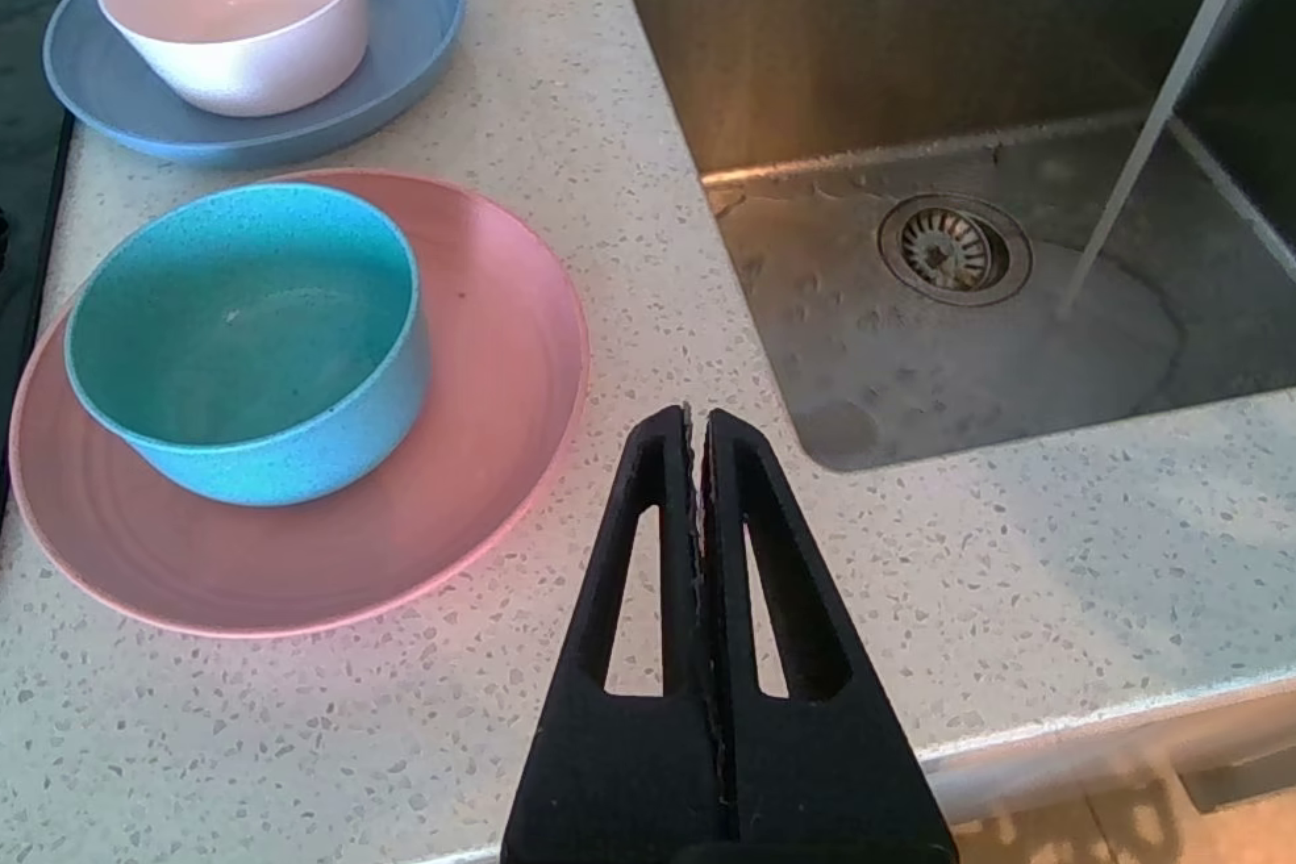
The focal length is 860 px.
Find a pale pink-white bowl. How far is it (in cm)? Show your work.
Location: (233, 46)
Edges: (141, 55), (362, 55)
Apparent span = 362 - 141 = 221 px
Physical span: about 9.6 cm
Depth = focal length * physical span / apparent span = 860 * 9.6 / 221 = 37.4 cm
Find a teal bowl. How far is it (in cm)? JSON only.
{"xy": [246, 336], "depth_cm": 33.0}
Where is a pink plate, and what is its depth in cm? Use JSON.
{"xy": [496, 426], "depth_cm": 31.8}
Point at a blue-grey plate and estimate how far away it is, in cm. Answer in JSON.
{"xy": [404, 71], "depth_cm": 41.5}
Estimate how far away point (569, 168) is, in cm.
39.7
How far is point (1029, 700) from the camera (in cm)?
27.3
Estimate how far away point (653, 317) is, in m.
0.35
